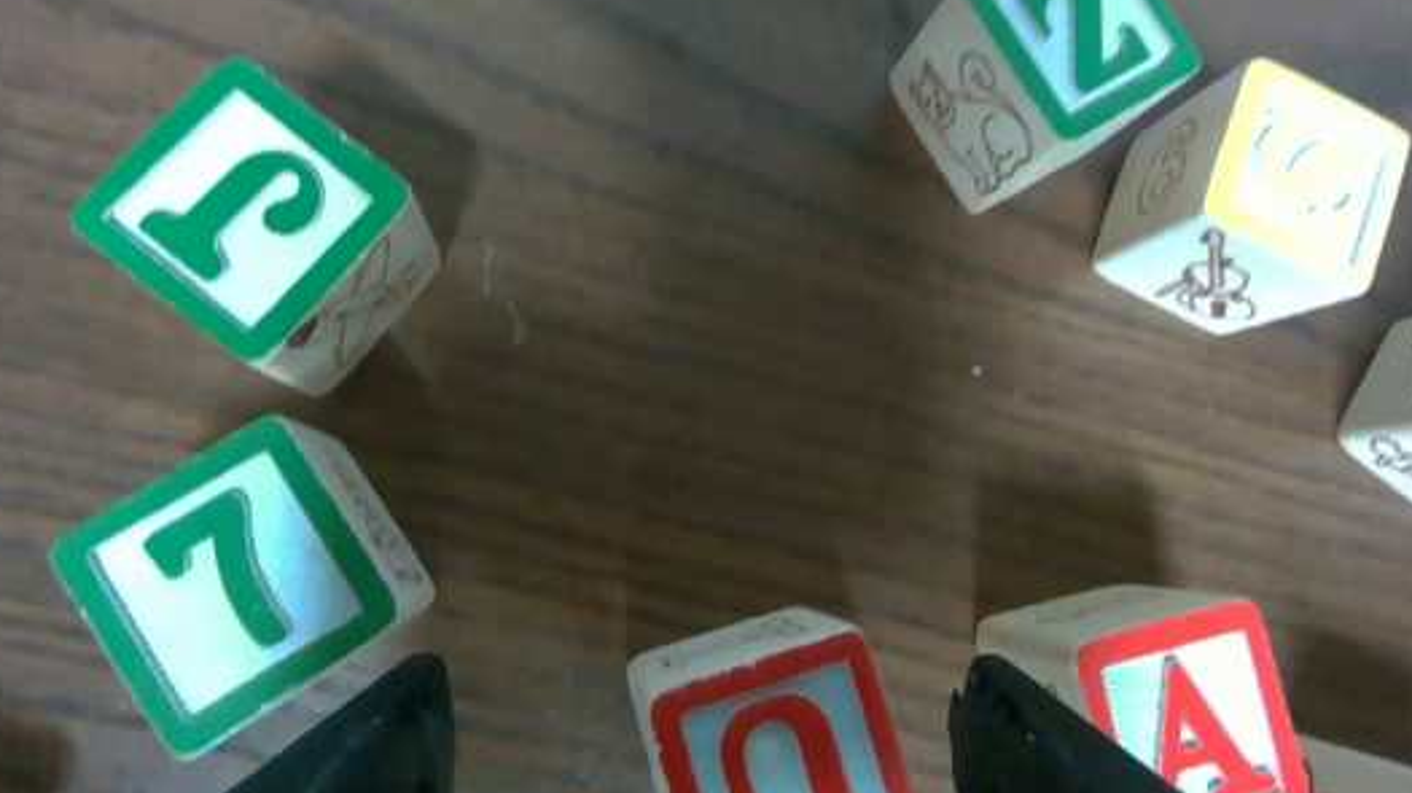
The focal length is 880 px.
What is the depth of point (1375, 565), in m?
0.16
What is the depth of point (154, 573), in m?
0.10
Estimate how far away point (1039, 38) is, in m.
0.13
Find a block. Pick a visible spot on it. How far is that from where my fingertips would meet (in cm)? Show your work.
Where the fingertips would meet: pixel (689, 708), depth ≈ 9.5 cm
Block: pixel (240, 573), depth ≈ 10.2 cm
Ahead = object depth − fingertip depth = 10.2 − 9.5 = 0.7 cm
Right of the fingertips ≈ -5.3 cm
Down from the fingertips ≈ -1.3 cm
Total distance = √(ahead² + right² + down²) = √(0.7² + (-5.3)² + (-1.3)²) = 5.5 cm
